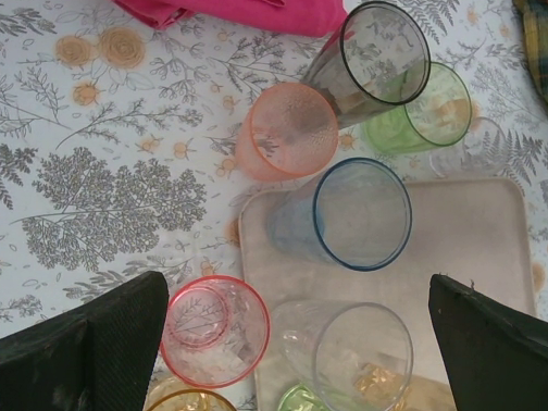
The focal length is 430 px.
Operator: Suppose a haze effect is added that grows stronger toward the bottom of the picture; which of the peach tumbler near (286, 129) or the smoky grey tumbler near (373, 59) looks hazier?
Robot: the peach tumbler
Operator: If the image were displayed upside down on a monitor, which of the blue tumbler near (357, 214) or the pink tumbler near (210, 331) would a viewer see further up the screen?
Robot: the pink tumbler
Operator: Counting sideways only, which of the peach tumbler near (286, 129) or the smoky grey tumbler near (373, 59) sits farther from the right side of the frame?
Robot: the peach tumbler
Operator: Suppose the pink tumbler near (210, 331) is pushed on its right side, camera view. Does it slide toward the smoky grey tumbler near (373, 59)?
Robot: no
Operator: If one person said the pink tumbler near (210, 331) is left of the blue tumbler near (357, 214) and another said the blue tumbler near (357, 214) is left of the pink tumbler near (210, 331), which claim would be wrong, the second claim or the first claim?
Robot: the second claim
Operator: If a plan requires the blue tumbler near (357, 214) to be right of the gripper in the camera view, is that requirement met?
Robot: yes
